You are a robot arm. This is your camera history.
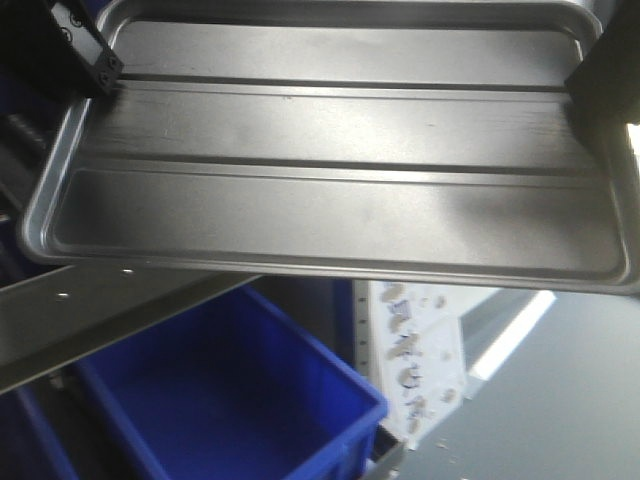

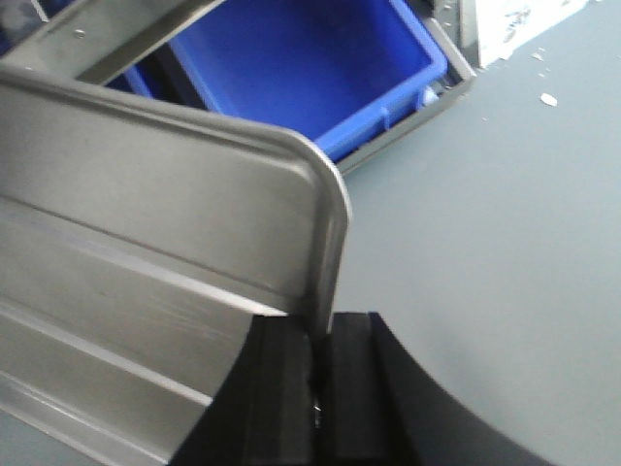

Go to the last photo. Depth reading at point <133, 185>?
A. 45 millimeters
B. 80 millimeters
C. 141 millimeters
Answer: C
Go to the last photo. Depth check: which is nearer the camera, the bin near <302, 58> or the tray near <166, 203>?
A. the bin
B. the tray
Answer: B
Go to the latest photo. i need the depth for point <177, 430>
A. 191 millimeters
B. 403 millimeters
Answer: A
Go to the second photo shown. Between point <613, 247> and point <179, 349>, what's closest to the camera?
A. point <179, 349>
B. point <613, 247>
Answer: A
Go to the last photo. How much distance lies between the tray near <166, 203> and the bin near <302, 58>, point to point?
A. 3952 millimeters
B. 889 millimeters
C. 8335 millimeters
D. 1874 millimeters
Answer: B
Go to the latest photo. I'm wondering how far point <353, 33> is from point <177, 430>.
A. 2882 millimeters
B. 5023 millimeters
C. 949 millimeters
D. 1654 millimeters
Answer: C
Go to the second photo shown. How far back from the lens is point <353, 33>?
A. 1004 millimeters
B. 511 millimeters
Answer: A
